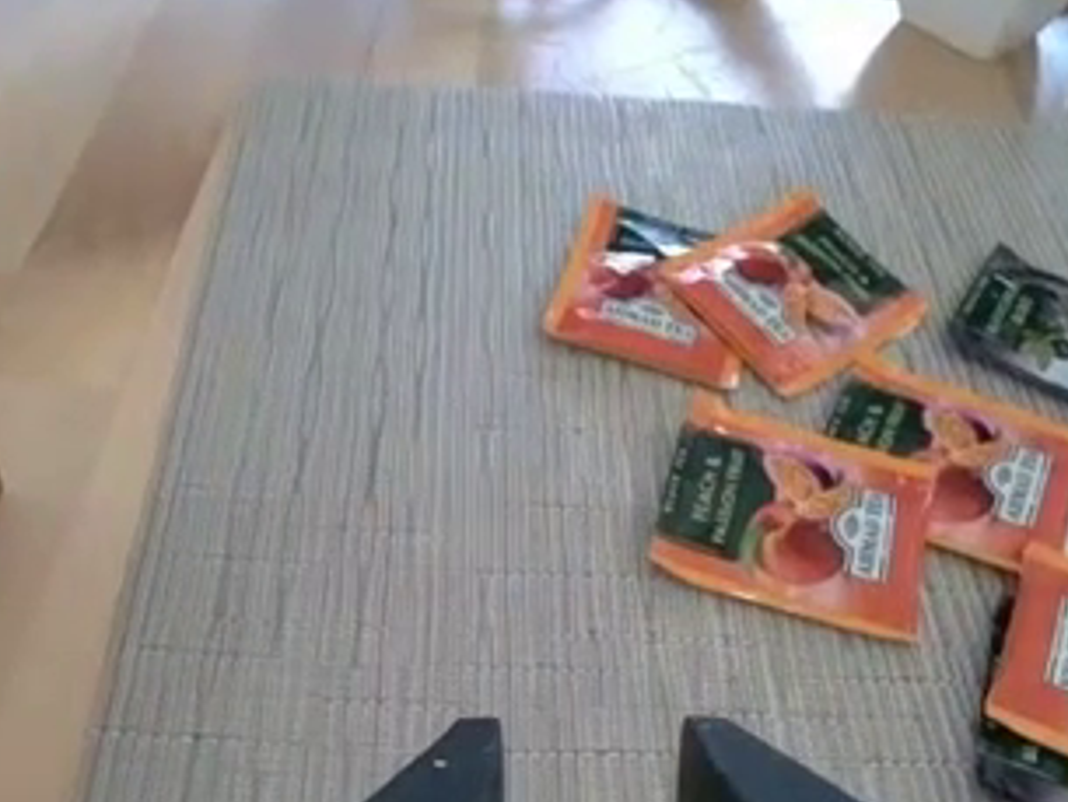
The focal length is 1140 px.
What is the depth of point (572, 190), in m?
0.411
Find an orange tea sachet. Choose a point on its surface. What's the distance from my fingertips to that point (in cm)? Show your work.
Where the fingertips would meet: pixel (563, 772), depth ≈ 11.0 cm
Orange tea sachet: pixel (793, 509), depth ≈ 31.6 cm
Forward = object depth − fingertip depth = 31.6 − 11.0 = 20.6 cm
Right of the fingertips ≈ 8.3 cm
Down from the fingertips ≈ -3.7 cm
Straight-line distance = √(forward² + right² + down²) = √(20.6² + 8.3² + (-3.7)²) = 22.5 cm
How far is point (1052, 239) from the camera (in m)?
0.418
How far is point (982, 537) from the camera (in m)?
0.318
